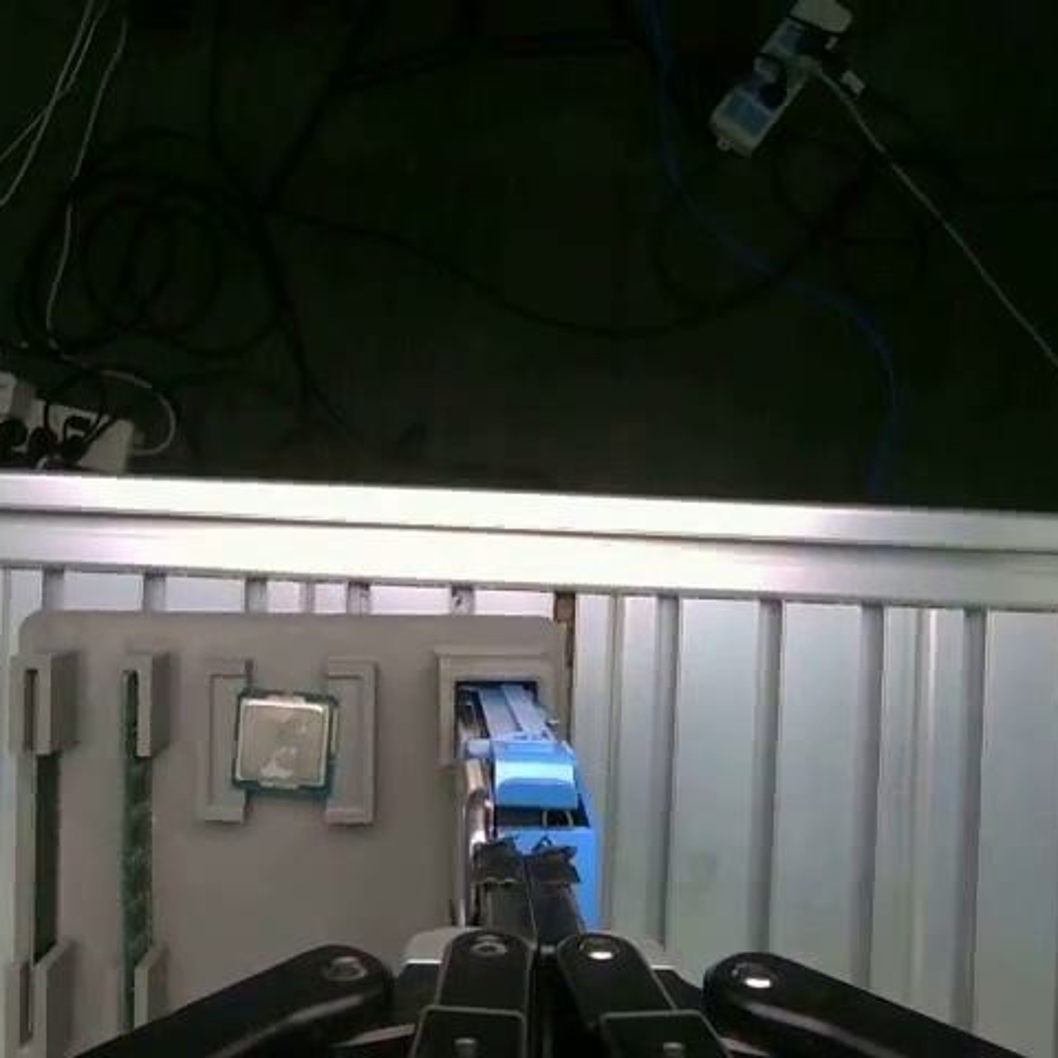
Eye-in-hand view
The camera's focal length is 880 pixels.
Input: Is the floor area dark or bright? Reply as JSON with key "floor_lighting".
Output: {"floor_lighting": "dark"}
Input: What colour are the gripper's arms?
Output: Black
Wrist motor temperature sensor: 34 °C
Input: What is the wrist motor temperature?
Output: 34 °C
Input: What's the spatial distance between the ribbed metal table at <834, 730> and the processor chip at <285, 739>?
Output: Approx. 20.9 cm.
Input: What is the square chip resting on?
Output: It is resting on the grey fixture, between two raised brackets.
